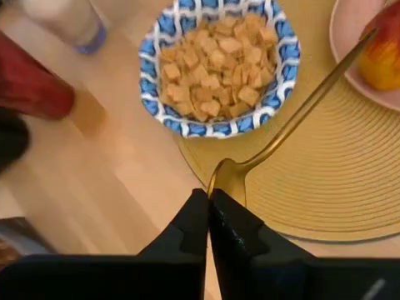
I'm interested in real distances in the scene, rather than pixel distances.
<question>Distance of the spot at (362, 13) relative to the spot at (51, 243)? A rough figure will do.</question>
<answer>Looks like 50 centimeters.</answer>
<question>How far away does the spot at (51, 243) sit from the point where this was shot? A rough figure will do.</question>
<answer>Estimated at 36 centimeters.</answer>
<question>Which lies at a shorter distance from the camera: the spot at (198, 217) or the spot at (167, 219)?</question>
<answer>The spot at (198, 217) is in front.</answer>
